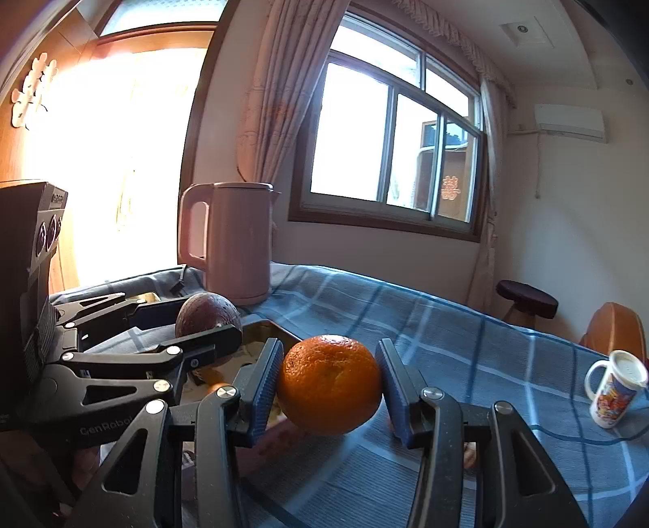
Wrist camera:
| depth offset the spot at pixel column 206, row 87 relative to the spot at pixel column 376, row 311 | 366 mm. |
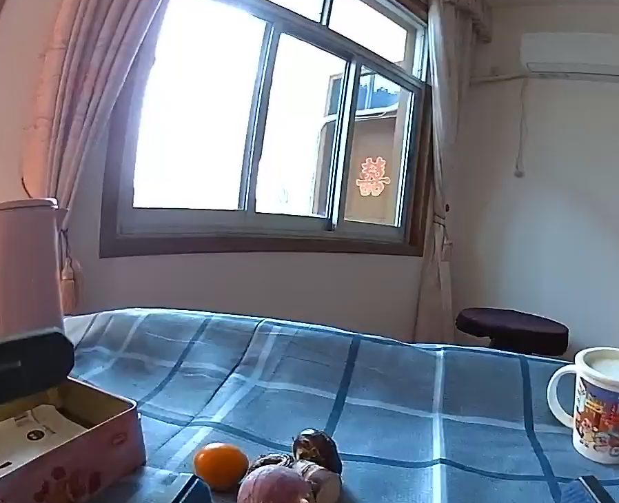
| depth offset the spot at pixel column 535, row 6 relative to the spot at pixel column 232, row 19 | 698 mm. |
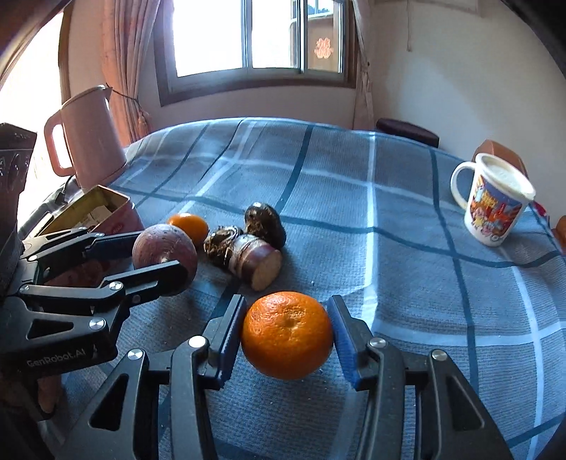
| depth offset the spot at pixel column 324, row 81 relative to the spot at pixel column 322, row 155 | 1148 mm. |
